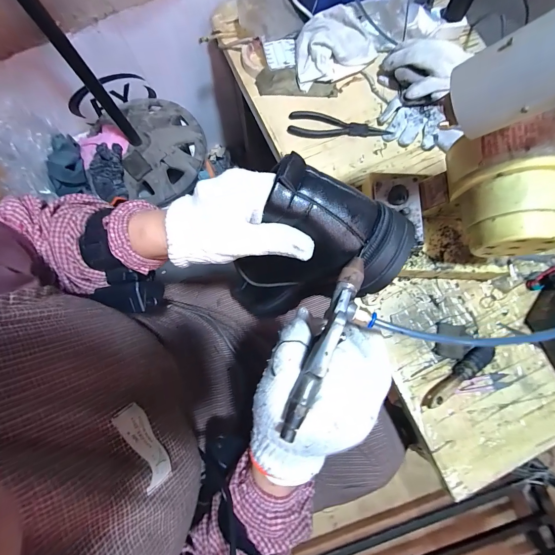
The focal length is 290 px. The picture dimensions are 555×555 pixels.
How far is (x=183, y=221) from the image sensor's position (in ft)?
0.751

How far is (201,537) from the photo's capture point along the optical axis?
283 millimetres

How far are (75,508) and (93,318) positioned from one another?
0.126m

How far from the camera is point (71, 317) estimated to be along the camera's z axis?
0.722 ft

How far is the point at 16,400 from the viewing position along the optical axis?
0.547 ft

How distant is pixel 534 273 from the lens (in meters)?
0.498

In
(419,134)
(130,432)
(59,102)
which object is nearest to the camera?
(130,432)

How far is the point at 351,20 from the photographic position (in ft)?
1.738

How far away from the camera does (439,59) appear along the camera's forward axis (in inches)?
20.46

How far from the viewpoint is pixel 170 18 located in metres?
0.610

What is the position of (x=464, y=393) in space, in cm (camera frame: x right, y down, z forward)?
(29.6, 18.3, 45.6)

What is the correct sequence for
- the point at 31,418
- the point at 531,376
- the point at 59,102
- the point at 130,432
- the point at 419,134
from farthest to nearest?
the point at 59,102 > the point at 419,134 > the point at 531,376 > the point at 130,432 > the point at 31,418

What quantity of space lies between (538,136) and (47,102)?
35.24 inches

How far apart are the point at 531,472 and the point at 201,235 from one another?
104.4cm

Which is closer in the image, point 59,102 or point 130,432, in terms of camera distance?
point 130,432

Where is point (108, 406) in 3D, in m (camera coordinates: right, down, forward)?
(-0.121, 0.093, 0.208)

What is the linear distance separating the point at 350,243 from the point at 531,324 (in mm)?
438

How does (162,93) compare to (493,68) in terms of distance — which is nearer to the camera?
(493,68)

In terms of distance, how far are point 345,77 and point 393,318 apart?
479 millimetres

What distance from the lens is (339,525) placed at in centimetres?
87.1

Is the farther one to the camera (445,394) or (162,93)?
(162,93)

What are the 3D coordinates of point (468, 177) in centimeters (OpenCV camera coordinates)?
(23.0, -12.1, 34.9)

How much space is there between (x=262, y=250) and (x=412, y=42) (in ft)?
1.875
